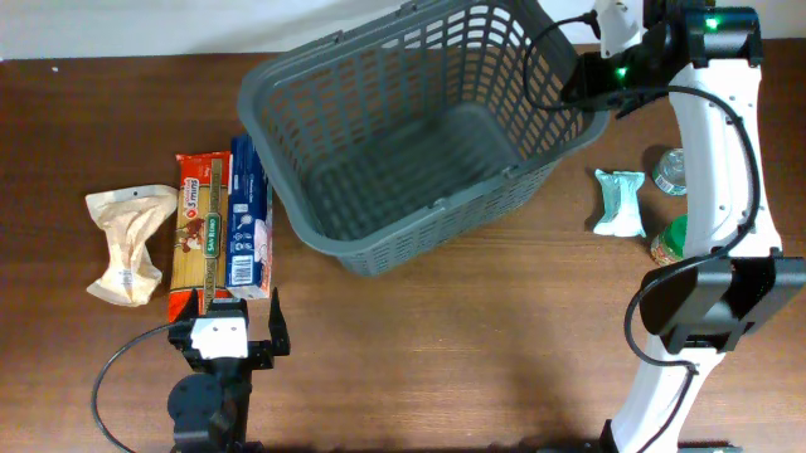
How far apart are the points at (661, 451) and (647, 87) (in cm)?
41.2
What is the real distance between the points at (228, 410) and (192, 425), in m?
0.044
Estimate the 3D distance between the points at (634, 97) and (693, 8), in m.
0.114
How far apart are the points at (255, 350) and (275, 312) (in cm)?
5.5
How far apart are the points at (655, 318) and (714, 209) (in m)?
0.122
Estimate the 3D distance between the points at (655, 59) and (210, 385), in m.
0.551
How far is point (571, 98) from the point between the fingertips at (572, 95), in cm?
2.8
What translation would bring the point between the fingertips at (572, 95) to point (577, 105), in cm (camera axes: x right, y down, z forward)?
-0.7, 2.4, -4.6
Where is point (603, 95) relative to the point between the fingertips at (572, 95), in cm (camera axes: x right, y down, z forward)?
0.9, 2.3, -10.0
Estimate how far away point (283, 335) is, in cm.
72.9
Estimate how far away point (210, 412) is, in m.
0.581
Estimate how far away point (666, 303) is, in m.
0.527
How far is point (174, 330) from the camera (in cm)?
70.3
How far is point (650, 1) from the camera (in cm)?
61.2
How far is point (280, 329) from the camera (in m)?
0.719
